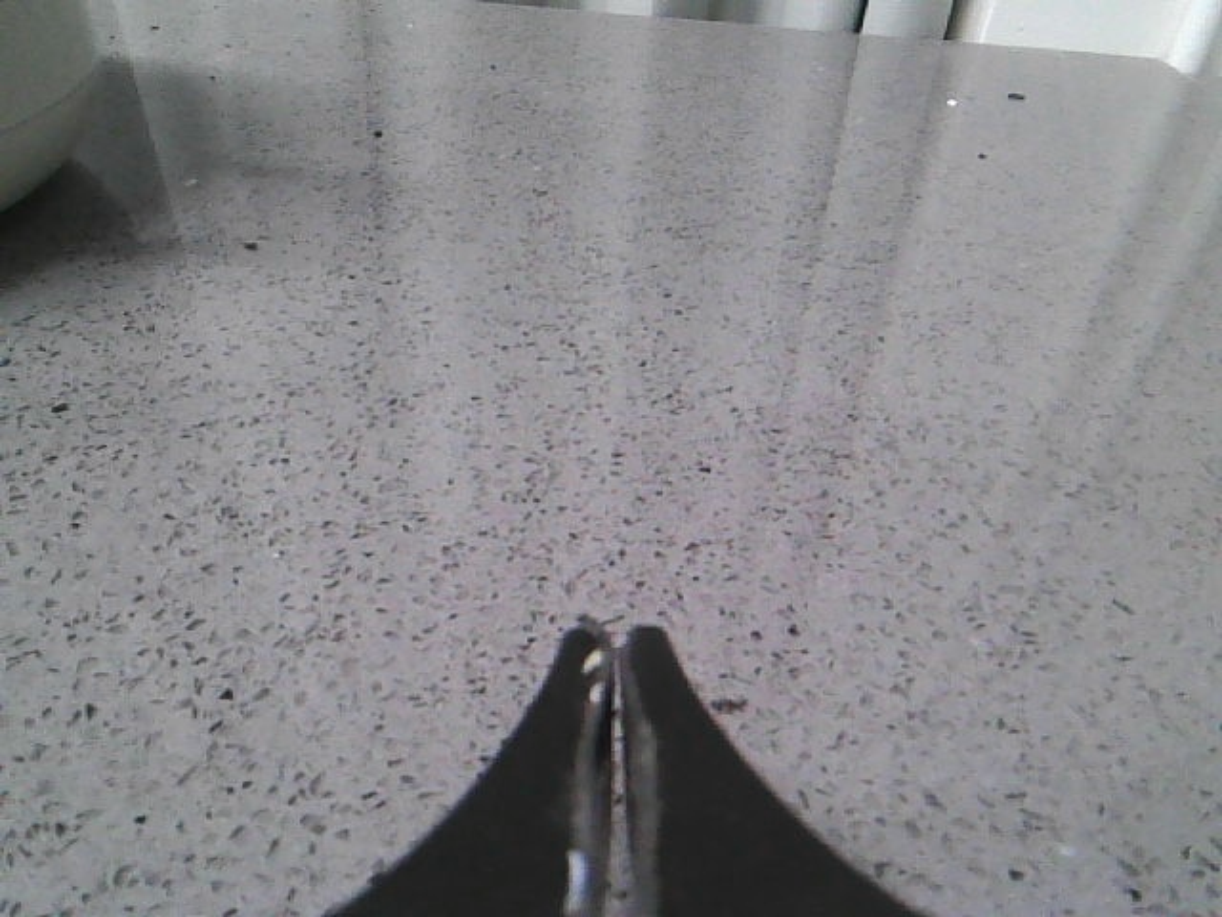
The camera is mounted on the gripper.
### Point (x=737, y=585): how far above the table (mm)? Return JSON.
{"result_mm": 0}

